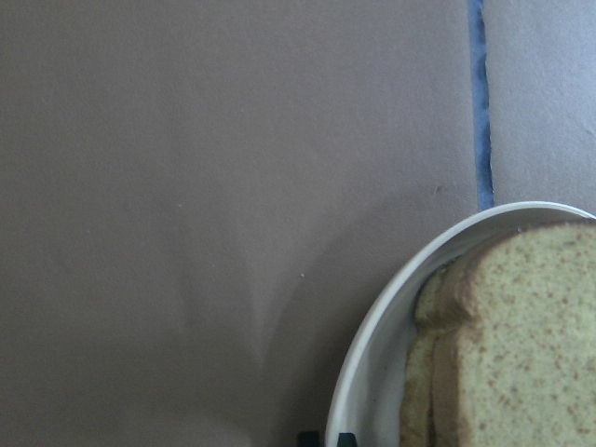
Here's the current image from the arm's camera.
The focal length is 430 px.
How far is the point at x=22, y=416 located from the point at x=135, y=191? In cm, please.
7.9 centimeters
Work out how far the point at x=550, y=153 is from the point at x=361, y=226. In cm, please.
11.9 centimeters
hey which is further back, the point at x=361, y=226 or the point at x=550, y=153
The point at x=550, y=153
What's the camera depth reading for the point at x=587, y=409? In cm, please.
14.2 centimeters
